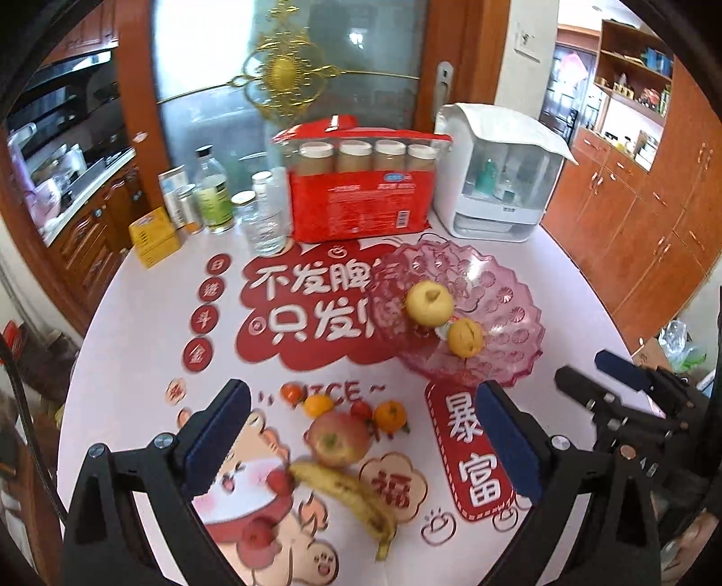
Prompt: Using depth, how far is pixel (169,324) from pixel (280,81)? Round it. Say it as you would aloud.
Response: Fifty-two centimetres

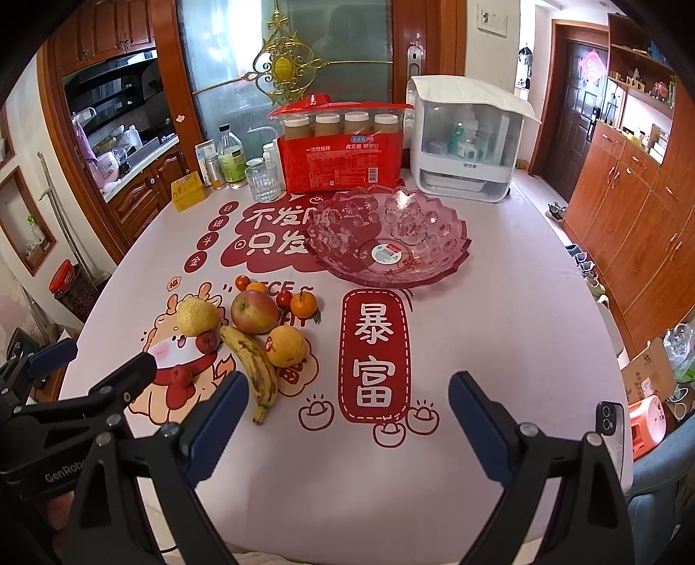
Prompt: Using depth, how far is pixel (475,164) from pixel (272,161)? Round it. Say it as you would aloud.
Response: Fifty-one centimetres

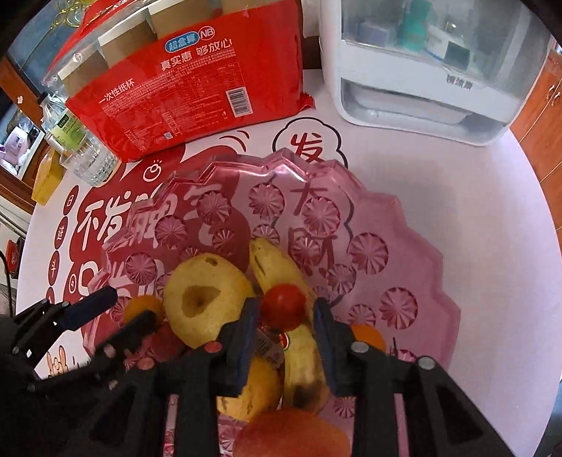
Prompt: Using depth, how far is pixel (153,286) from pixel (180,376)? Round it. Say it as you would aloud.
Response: Thirteen centimetres

